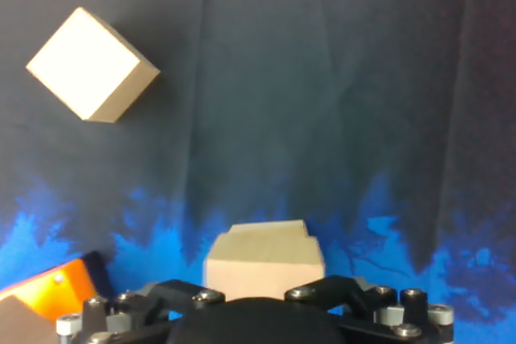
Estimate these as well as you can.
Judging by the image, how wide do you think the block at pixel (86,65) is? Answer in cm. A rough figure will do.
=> around 8 cm
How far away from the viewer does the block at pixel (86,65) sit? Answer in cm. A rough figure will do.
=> around 36 cm
